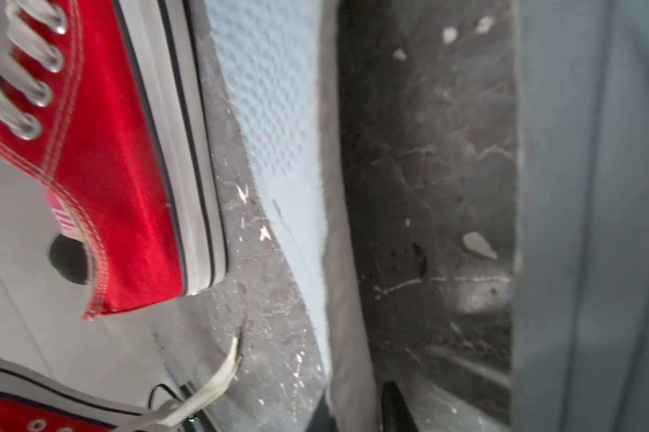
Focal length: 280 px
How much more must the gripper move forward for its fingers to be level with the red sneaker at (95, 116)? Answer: 7.2 cm
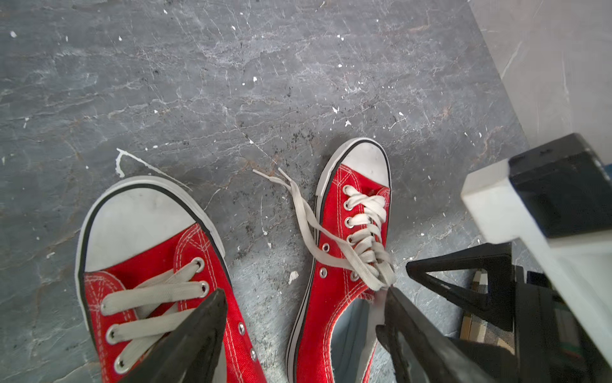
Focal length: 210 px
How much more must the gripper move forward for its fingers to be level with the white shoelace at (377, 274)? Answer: 5.9 cm
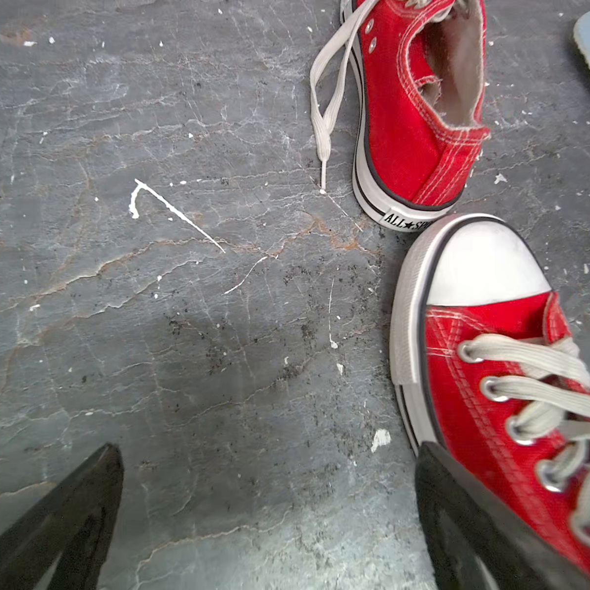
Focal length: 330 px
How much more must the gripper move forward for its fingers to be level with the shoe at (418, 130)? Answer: 12.0 cm
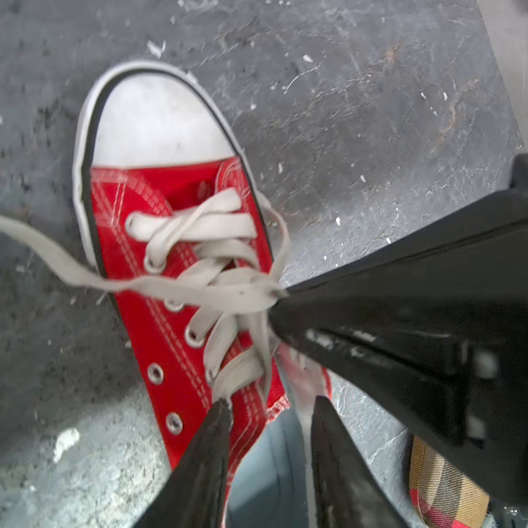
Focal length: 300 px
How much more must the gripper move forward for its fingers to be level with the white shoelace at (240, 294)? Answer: 2.1 cm
